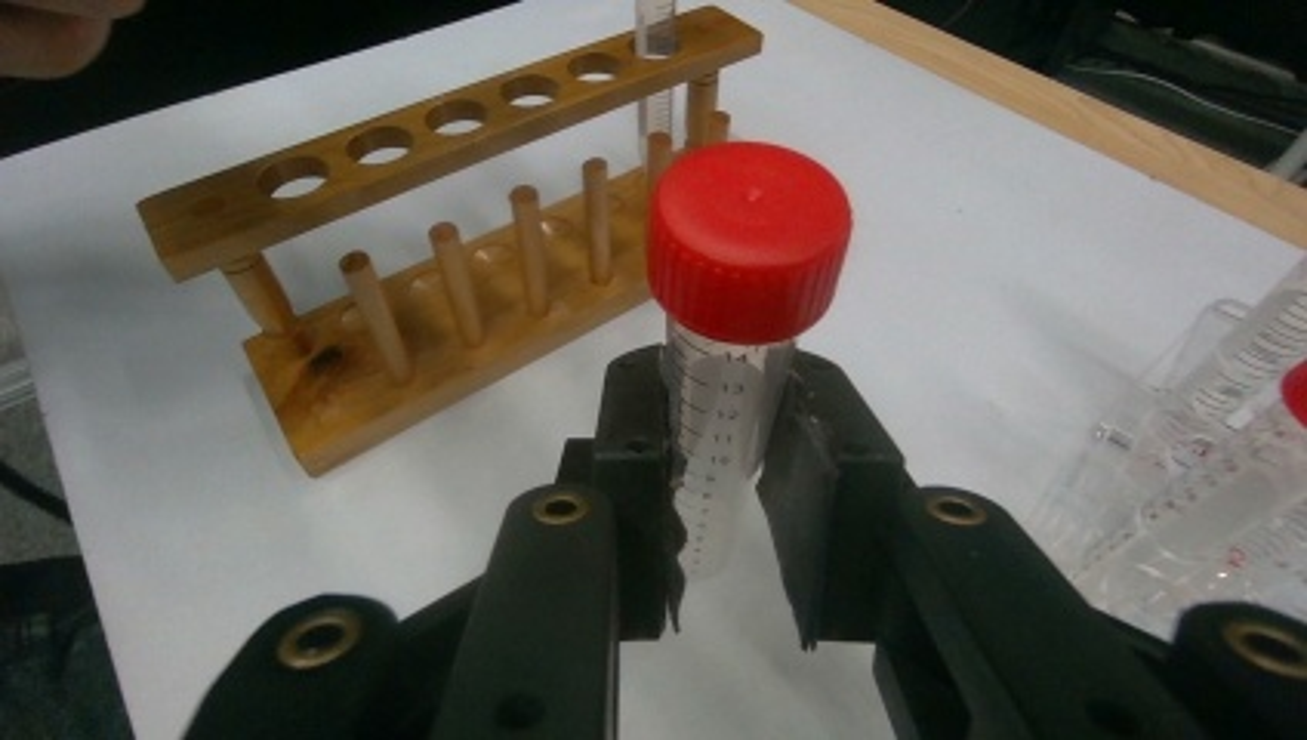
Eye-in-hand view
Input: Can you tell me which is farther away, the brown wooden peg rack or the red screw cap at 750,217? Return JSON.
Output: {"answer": "brown wooden peg rack"}
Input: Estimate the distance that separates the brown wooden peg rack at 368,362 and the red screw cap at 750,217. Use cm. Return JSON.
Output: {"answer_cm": 23.8}
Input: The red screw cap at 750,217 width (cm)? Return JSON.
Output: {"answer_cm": 1.5}
